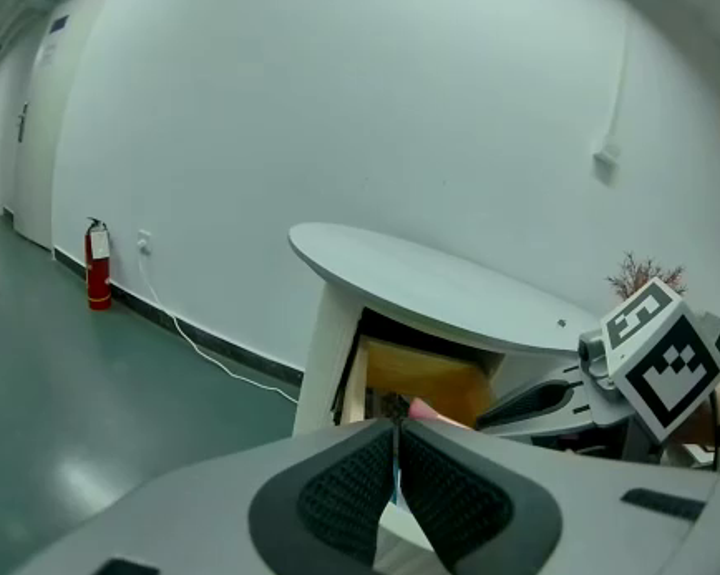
Between the surface at (254,262) and the surface at (375,98), the one lying at greater depth is the surface at (254,262).
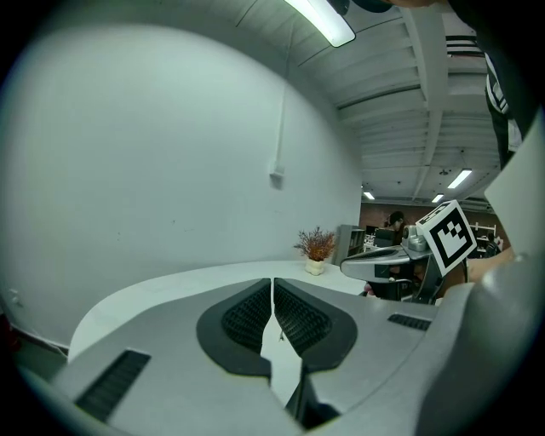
Between the surface at (282,118) and the surface at (358,119), the one lying at greater depth is the surface at (358,119).
